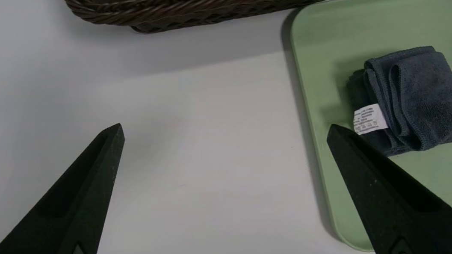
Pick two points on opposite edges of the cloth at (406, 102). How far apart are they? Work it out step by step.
Physical size ≈ 9.7 cm
Edges: (393, 52), (419, 150)
Size in pixels = √((419 - 393)² + (150 - 52)²) = 101 px
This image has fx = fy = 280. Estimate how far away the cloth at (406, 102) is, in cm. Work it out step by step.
Distance = focal length · physical size / size in pixels = 280 · 9.7 / 101 = 26.9 cm
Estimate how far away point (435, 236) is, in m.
0.067
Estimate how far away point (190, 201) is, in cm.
29.5
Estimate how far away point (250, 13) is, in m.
0.309
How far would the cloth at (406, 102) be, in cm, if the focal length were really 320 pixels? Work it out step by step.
Distance = focal length · physical size / size in pixels = 320 · 9.7 / 101 = 30.7 cm
